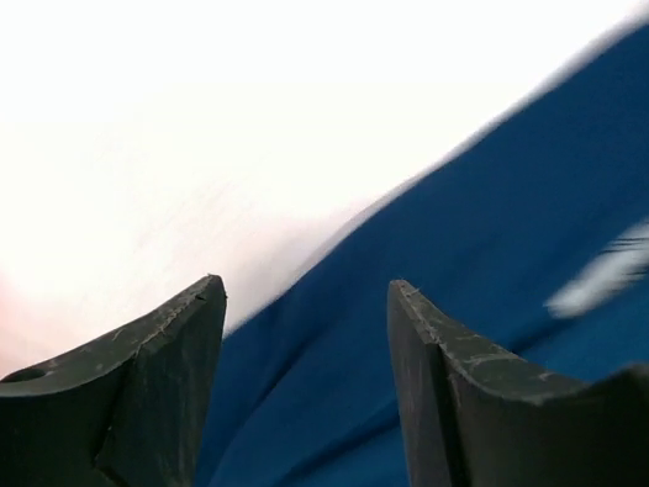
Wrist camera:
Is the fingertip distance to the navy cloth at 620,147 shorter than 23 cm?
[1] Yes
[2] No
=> 1
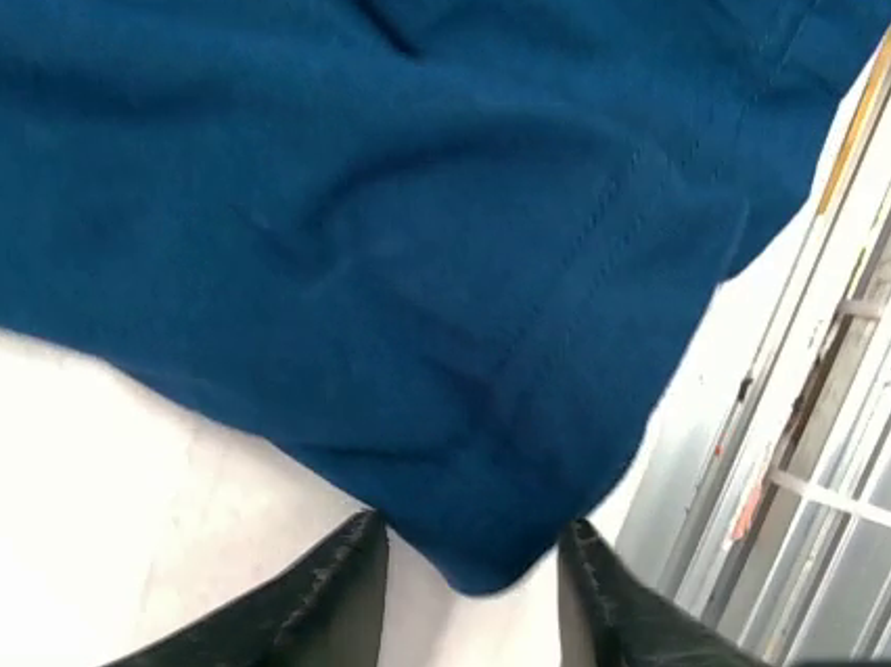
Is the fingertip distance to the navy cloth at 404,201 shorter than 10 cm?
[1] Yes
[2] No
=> 1
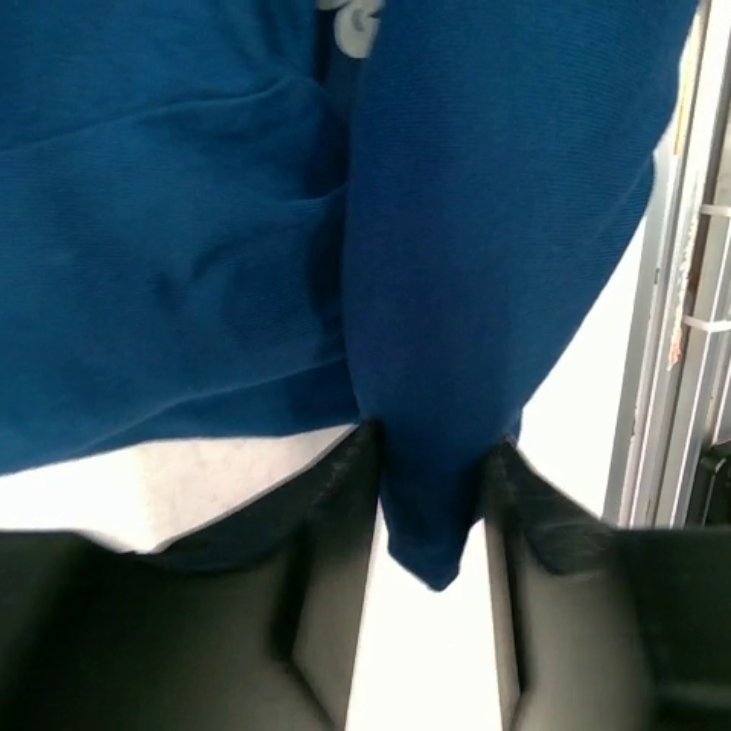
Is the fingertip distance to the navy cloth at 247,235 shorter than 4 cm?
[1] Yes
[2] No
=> 2
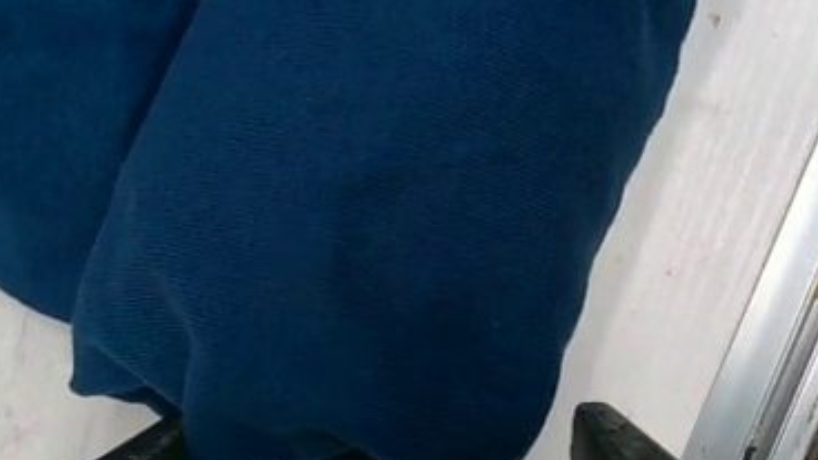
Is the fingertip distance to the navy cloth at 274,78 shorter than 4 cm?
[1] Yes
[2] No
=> 2
